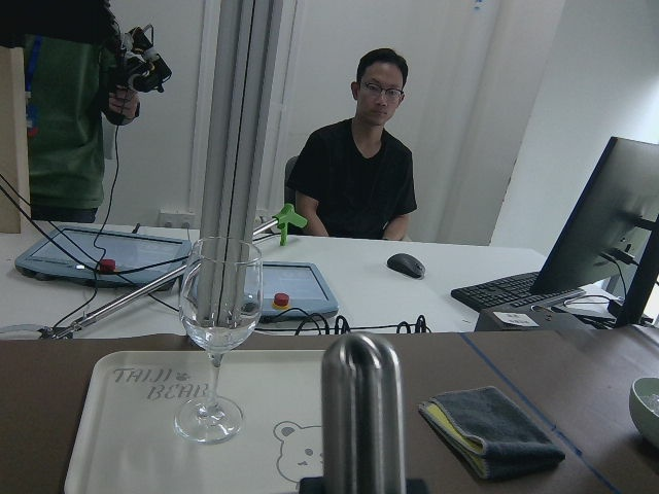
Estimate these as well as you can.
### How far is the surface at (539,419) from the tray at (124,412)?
Just about 50.1 cm.

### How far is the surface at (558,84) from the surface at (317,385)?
Just about 201.4 cm.

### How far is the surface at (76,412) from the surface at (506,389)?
Just about 53.6 cm.

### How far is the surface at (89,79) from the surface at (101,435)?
Just about 123.3 cm.

